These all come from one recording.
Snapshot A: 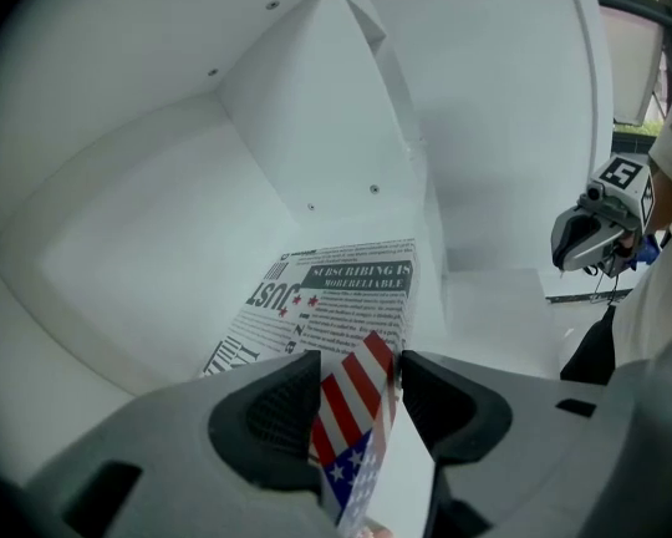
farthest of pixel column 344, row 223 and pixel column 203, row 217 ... Pixel column 344, row 223
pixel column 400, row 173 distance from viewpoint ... 22.8 centimetres
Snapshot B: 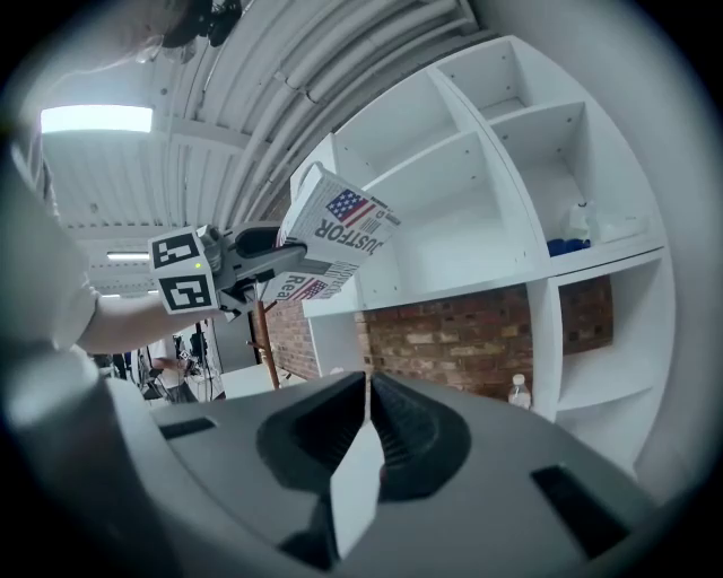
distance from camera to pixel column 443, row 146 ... 29.4 centimetres
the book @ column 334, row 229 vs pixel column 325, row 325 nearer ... The book @ column 334, row 229
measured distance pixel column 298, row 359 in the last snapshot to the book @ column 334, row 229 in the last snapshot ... 144.7 centimetres
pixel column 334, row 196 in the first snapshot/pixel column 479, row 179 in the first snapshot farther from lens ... Pixel column 479, row 179 in the first snapshot
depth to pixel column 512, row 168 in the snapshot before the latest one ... 49.8 centimetres
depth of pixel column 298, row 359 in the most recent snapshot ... 136.7 centimetres
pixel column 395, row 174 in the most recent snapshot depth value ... 38.1 centimetres
